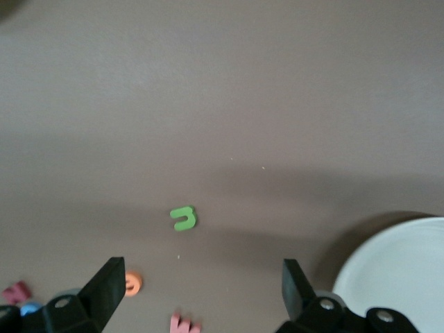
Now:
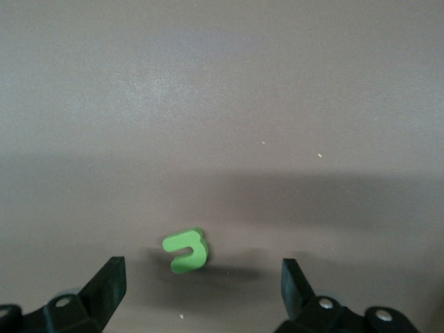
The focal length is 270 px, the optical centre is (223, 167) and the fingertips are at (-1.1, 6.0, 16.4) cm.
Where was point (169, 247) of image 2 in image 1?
[173, 216]
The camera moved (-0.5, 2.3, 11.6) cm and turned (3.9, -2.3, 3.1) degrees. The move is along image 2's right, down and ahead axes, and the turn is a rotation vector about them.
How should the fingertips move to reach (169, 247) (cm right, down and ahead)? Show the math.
Same point in image 1: (173, 216)
Lens distortion: small
With the camera's turn undone = (173, 216) rotated by (-3.9, 2.3, -3.1) degrees = (187, 237)
Disparity in x = 187 − 169 = 18 px
Pixels from centre = 187 − 223 = -36 px
Depth = (focal length × move right − pixels from centre × move ahead) / disparity = (270 × (-0.5) − (-36) × 11.6) / 18 = (-135 − (-417.6)) / 18 = 282.6 / 18 = 15.7 cm
Right of the camera = (x − centre x) × depth / focal length = (169 − 223) × 15.7 / 270 = -3.1 cm
Down from the camera = (y − centre y) × depth / focal length = (247 − 167) × 15.7 / 270 = 4.7 cm
From the fingertips = (right, down, depth) − fingertips = (-3.1, 4.7, 15.7) − (-1.1, 6.0, 16.4) = (-2.0, -1.3, -0.7) cm
Between the fingers? maybe
